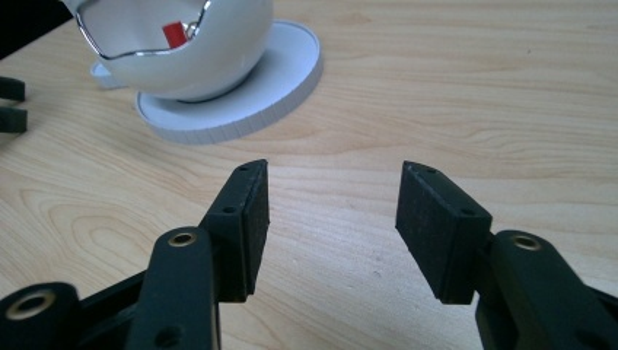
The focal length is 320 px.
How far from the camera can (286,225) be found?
17.9cm

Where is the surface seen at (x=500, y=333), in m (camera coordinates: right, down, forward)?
(0.039, 0.032, 0.063)

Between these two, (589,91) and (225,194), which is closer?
(225,194)

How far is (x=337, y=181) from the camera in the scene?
0.192m

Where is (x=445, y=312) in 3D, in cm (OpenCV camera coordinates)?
(5.9, 5.9, 13.5)

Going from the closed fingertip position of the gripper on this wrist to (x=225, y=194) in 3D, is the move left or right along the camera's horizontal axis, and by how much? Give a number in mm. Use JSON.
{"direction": "left", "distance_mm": 31}

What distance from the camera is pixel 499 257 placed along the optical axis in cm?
6.6

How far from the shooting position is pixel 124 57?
19.8 cm

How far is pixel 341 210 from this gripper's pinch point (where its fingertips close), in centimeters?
6.8

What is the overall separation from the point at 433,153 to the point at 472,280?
0.417 ft

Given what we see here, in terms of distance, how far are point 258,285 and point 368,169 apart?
0.091m

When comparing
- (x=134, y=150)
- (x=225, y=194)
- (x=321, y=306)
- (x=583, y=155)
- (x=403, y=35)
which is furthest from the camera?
(x=403, y=35)

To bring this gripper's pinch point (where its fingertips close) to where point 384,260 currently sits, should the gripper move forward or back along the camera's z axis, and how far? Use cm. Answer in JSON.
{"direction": "forward", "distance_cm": 4.3}

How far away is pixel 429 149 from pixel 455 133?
22 mm

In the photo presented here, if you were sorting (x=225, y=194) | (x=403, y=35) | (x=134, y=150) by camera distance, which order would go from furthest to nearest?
(x=403, y=35) > (x=134, y=150) > (x=225, y=194)

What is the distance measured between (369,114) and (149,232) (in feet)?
0.540

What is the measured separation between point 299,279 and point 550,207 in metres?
0.129

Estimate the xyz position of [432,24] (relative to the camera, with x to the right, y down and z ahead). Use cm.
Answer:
(11.3, -13.7, 28.7)

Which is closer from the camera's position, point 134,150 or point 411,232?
point 411,232

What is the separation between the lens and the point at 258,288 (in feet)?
0.520

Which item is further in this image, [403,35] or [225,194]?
[403,35]

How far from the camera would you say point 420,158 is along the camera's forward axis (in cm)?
19.1

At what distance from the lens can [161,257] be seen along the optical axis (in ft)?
0.209

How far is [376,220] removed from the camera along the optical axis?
17.0 centimetres

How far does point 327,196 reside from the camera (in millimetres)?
186

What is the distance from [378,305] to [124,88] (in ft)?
1.056

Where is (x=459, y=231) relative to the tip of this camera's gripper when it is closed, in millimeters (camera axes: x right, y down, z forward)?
(26, 6, -40)
